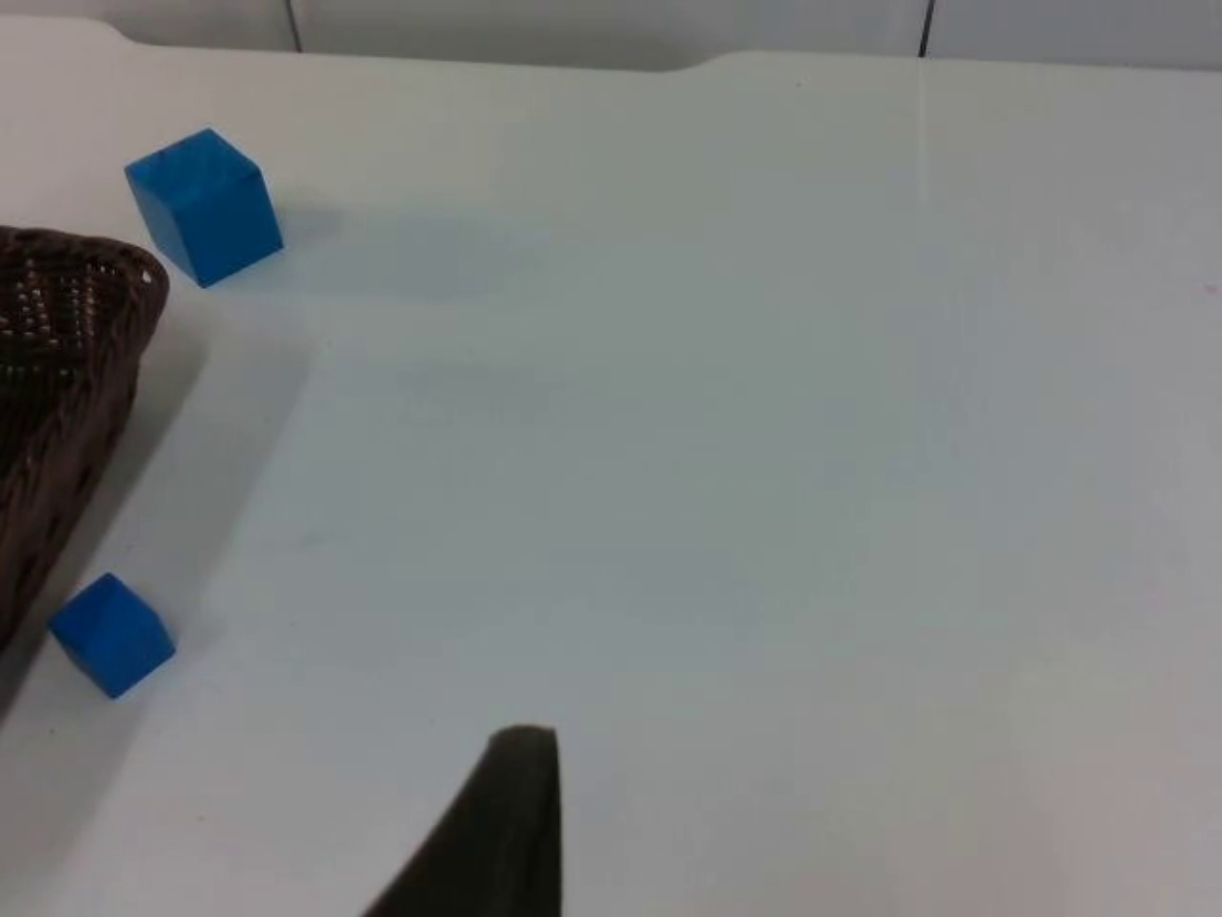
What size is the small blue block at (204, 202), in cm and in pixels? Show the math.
Real size ~ 6.7 cm
Edges: (178, 144), (236, 270)
Apparent size = sqrt((236 - 178)**2 + (270 - 144)**2) = 139 px
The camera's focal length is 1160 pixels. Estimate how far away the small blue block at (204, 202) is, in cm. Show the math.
Depth = focal length * real size / apparent size = 1160 * 6.7 / 139 = 55.9 cm
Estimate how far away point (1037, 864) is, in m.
0.398
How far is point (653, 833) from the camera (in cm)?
40.6
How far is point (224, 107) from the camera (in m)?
0.708
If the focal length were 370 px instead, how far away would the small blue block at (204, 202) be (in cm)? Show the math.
Depth = focal length * real size / apparent size = 370 * 6.7 / 139 = 17.8 cm
